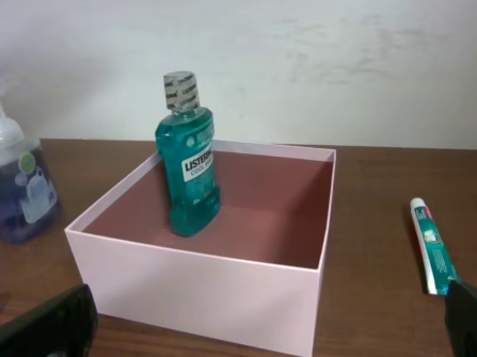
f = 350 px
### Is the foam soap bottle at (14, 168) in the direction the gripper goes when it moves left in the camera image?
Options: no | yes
yes

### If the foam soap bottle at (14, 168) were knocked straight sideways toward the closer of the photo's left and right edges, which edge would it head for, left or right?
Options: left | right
left

